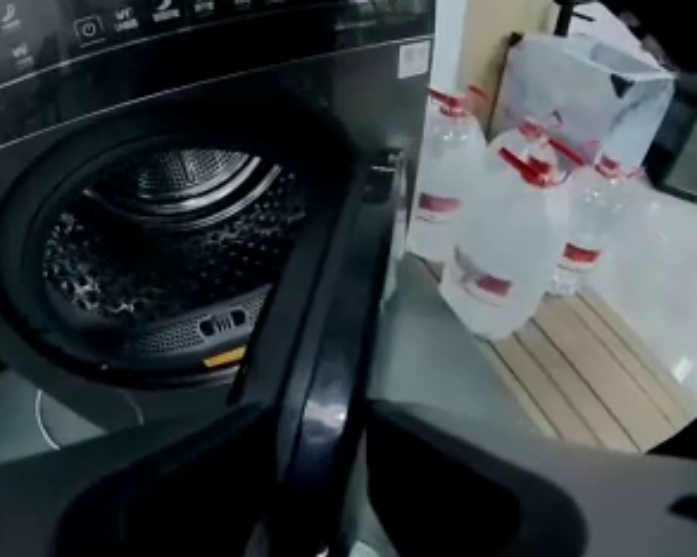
<question>Identify whichever of the dark front-loading washing machine @ <146, 67> and the spot at pixel <415, 336> lies farther from the camera.</question>
<answer>the spot at pixel <415, 336></answer>
<question>Identify whichever of the spot at pixel <574, 329> and the spot at pixel <336, 63> lies farther from the camera.</question>
<answer>the spot at pixel <574, 329></answer>
<question>Identify whichever of the spot at pixel <419, 255> and the spot at pixel <455, 327> lies farther from the camera.</question>
<answer>the spot at pixel <419, 255></answer>
<question>How far is the spot at pixel <574, 329> away from the dark front-loading washing machine @ <146, 67>?</question>
<answer>1301 millimetres</answer>
<question>What is the depth value of the spot at pixel <503, 317>?</question>
<answer>936 millimetres</answer>
